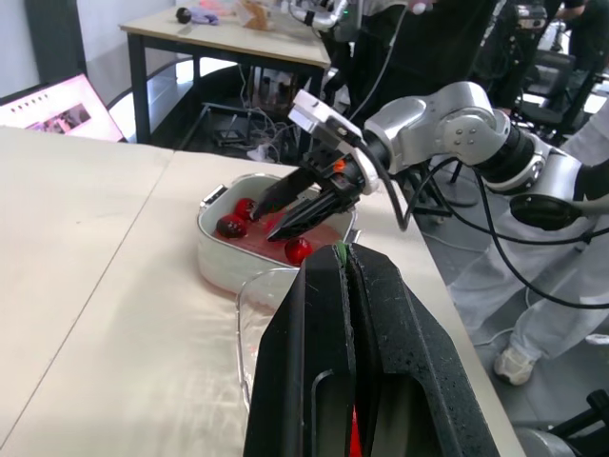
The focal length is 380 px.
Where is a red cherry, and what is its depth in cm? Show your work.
Position in the image: (299, 248)
Endpoints: (287, 258), (307, 240)
Apparent span = sqrt((307 - 287)^2 + (258 - 240)^2) = 27 px
Physical span ≈ 2.6 cm
Depth = focal length * physical span / apparent span = 380 * 2.6 / 27 = 36.6 cm
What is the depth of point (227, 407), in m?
0.291
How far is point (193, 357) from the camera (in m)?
0.322
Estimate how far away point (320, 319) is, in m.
0.065
